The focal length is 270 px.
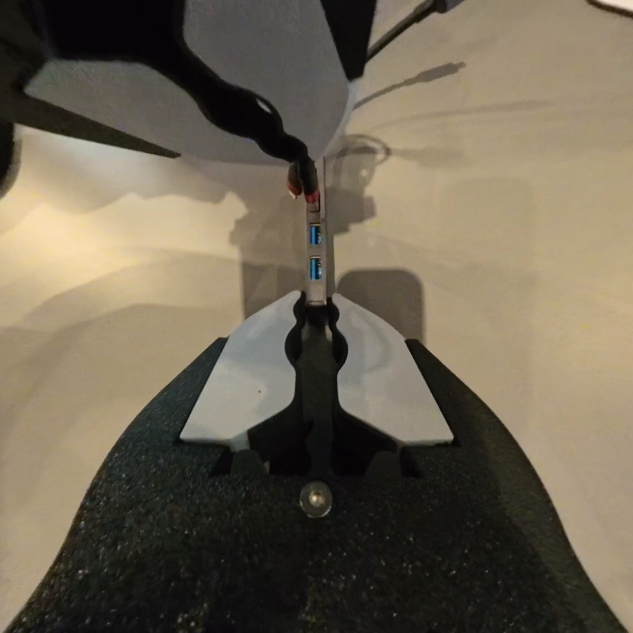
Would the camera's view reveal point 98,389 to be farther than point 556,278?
Yes

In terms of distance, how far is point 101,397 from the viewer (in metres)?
0.166

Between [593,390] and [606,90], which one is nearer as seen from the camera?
[593,390]

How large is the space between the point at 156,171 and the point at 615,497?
13.32 inches

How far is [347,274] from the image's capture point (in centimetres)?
15.7

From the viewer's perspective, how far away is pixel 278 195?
7.37 inches

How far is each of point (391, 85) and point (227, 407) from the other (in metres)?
0.248

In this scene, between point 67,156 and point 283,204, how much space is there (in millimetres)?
244

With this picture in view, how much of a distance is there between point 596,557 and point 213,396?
0.498ft

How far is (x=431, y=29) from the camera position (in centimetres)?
20.7

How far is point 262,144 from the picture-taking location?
0.092 metres

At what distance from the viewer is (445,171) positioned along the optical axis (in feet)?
0.541

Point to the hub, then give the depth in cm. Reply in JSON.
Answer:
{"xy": [317, 253], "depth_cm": 13.1}

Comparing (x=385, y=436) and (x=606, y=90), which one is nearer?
(x=385, y=436)

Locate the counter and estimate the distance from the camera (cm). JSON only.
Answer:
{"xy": [513, 239], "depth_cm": 14.3}

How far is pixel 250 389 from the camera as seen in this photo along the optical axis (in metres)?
0.075

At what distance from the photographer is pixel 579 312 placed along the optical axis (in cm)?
12.6

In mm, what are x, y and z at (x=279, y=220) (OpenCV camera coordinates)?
(-25, -66, 181)

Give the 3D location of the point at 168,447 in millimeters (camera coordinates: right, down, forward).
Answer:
(-34, 30, 61)
